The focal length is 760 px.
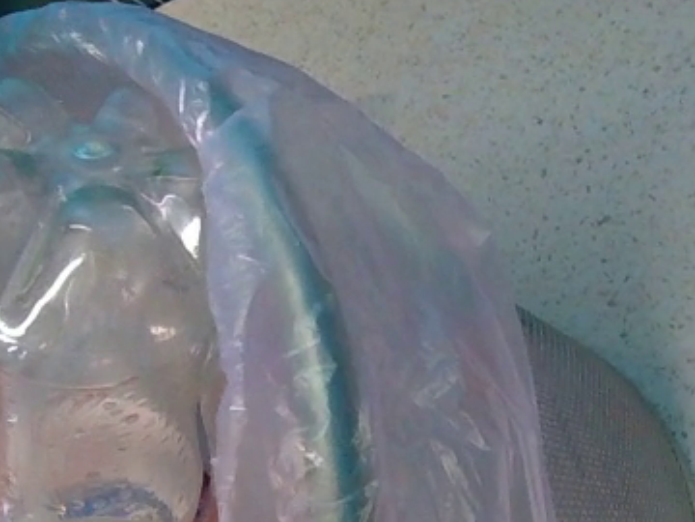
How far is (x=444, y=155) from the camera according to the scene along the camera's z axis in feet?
1.503

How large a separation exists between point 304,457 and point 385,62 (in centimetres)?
44.2

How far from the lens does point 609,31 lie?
408mm

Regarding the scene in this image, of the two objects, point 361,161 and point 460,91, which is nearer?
point 361,161

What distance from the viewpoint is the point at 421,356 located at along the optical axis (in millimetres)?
120

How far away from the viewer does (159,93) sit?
0.145 metres

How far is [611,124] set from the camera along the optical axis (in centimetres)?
39.3

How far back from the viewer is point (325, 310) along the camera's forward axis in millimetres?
105

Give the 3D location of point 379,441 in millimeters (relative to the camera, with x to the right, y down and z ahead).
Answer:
(4, 25, 103)

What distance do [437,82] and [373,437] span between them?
0.403m

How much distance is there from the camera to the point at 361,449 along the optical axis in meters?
0.100

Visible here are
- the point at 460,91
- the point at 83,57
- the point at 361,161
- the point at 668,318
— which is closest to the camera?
the point at 361,161

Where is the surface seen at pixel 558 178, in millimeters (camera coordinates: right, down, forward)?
(115, -44, 404)

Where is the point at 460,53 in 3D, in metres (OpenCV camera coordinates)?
(0.071, -0.129, 0.471)

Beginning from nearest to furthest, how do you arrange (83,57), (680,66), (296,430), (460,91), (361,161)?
1. (296,430)
2. (361,161)
3. (83,57)
4. (680,66)
5. (460,91)

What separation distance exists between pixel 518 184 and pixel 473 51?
0.323ft

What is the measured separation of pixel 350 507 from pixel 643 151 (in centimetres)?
32.9

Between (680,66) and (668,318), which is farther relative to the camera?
(680,66)

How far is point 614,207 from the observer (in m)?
0.378

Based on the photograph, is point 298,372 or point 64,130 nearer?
point 298,372

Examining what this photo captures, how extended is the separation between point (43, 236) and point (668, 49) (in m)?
0.336

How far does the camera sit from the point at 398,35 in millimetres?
509

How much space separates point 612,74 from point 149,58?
1.036ft
